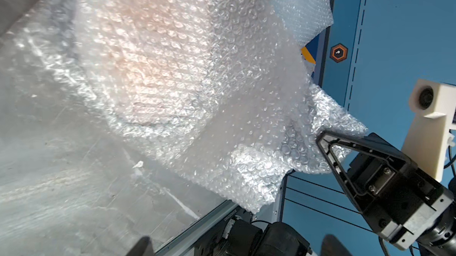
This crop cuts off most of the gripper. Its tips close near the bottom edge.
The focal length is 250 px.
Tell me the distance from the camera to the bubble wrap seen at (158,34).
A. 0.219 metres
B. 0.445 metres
A.
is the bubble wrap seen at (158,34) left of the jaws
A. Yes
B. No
A.
